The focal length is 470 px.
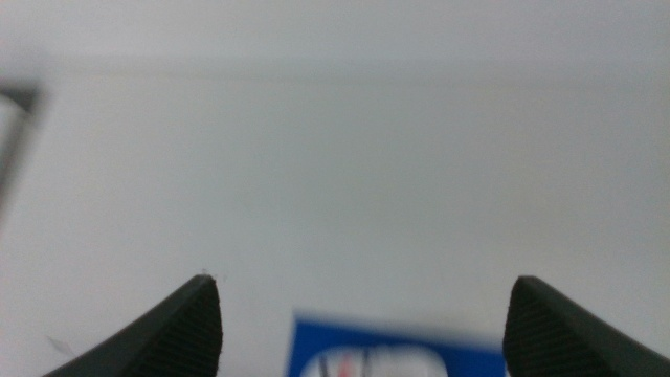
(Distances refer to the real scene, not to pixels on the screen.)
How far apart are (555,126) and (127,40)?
1.636 feet

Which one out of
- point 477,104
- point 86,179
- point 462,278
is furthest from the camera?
point 86,179

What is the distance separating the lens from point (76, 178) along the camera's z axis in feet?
1.983

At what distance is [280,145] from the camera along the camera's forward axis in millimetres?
561

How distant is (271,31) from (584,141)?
0.343m

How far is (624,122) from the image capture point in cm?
48.7

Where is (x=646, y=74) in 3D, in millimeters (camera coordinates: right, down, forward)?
(315, -114, 481)

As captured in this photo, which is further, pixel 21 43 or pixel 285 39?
pixel 21 43

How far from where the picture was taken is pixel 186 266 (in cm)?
52.4

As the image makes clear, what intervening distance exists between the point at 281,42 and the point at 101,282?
336mm

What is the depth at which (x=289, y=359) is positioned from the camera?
0.462m

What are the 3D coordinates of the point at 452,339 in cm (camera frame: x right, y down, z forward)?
(11.0, 14.2, 44.5)

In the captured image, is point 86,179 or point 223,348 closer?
point 223,348

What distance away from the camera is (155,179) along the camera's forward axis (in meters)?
0.579

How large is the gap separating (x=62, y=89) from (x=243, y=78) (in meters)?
0.274

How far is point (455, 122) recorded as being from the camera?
20.62 inches

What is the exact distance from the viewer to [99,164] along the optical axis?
60.5cm

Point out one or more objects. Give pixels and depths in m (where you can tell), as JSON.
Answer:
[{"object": "shoe", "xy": [345, 368]}, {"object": "mat", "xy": [420, 351], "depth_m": 0.446}]
